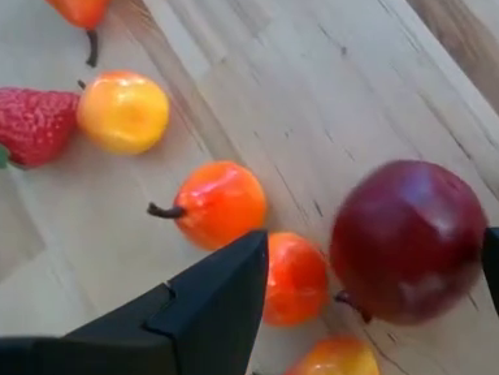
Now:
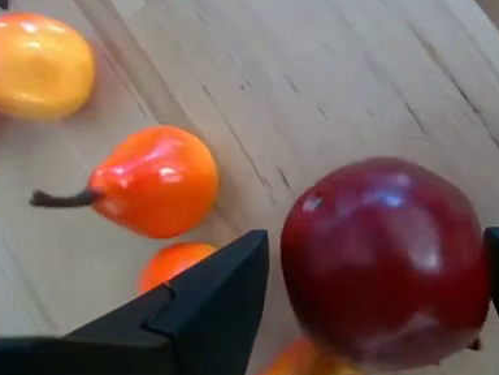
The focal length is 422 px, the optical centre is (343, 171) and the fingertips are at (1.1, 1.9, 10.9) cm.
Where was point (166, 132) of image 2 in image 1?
[228, 166]
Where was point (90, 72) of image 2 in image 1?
[166, 118]
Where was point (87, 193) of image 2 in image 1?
[177, 208]
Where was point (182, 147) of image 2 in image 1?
[241, 178]
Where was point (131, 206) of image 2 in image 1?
[204, 221]
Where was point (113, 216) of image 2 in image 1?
[189, 229]
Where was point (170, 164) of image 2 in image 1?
[233, 190]
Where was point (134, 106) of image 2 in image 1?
[196, 147]
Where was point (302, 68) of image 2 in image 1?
[336, 121]
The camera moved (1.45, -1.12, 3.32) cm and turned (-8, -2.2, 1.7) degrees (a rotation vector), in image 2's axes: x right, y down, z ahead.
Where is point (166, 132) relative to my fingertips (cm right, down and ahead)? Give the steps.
Match in image 1: (228, 166)
Lens distortion: small
Corrected for the turn = (228, 166) rotated by (8, 2.2, -1.7) degrees = (243, 110)
Parallax in x = 243 - 166 = 77 px
Pixels from centre = 243 - 343 = -100 px
Depth = (focal length * move right - pixels from centre * move ahead) / parallax = (422 * 1.45 - (-100) * 3.32) / 77 = (611.9 - (-332)) / 77 = 943.9 / 77 = 12.3 cm
Right of the camera = (x - centre x) * depth / focal length = (166 - 343) * 12.3 / 422 = -5.2 cm
Down from the camera = (y - centre y) * depth / focal length = (132 - 171) * 12.3 / 422 = -1.1 cm
From the fingertips = (right, down, depth) - fingertips = (-5.2, -1.1, 12.3) - (1.1, 1.9, 10.9) = (-6.3, -3.0, 1.4) cm
Would the fingertips close on that exact spot? no
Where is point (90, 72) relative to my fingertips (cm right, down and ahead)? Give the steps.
Match in image 1: (166, 118)
Lens distortion: small
Corrected for the turn = (166, 118) rotated by (8, 2.2, -1.7) degrees = (178, 63)
Parallax in x = 178 - 90 = 88 px
Pixels from centre = 178 - 343 = -165 px
Depth = (focal length * move right - pixels from centre * move ahead) / parallax = (422 * 1.45 - (-165) * 3.32) / 88 = (611.9 - (-547.8)) / 88 = 1159.7 / 88 = 13.2 cm
Right of the camera = (x - centre x) * depth / focal length = (90 - 343) * 13.2 / 422 = -7.9 cm
Down from the camera = (y - centre y) * depth / focal length = (72 - 171) * 13.2 / 422 = -3.1 cm
From the fingertips = (right, down, depth) - fingertips = (-7.9, -3.1, 13.2) - (1.1, 1.9, 10.9) = (-9.0, -5.0, 2.3) cm
Would the fingertips close on that exact spot? no
